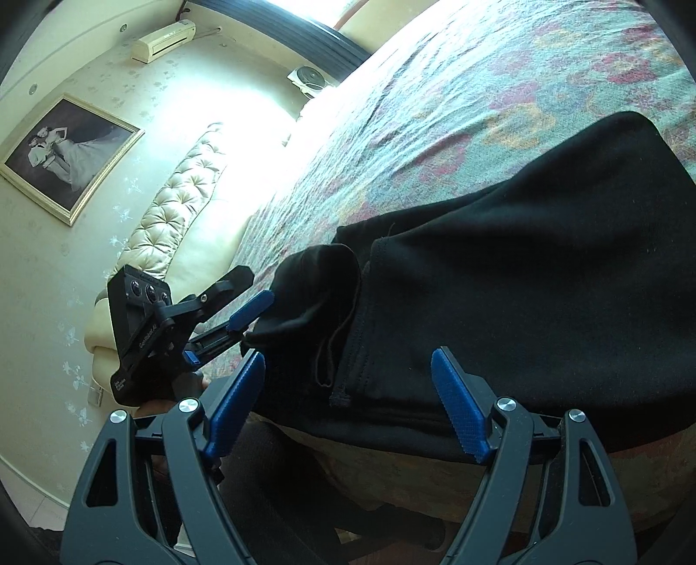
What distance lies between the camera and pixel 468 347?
0.14 m

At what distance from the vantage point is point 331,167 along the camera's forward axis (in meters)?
0.59

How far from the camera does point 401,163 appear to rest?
12.75 inches

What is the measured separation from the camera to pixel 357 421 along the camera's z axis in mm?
173

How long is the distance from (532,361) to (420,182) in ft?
0.75

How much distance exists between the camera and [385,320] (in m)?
0.19

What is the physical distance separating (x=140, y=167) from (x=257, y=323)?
178.7cm

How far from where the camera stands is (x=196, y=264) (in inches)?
42.69

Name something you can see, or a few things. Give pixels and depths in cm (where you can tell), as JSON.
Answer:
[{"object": "pants", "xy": [500, 304], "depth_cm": 13.4}, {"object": "tufted headboard", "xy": [173, 217], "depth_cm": 111.5}, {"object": "air conditioner", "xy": [162, 39]}, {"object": "floral bedspread", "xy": [500, 87], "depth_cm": 22.1}, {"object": "framed photograph", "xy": [65, 157]}]

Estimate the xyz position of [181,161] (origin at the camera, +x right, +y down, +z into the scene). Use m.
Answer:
(-1.032, -0.736, 1.286)

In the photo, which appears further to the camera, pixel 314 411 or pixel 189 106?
pixel 189 106

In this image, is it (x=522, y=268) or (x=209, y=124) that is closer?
(x=522, y=268)

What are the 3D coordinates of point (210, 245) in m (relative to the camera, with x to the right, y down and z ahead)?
(-0.659, -0.170, 1.146)

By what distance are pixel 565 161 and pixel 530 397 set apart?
0.13m

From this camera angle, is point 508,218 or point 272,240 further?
point 272,240

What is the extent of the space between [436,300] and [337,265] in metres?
0.09

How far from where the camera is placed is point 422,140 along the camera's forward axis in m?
0.31

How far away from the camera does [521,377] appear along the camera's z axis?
0.11 metres
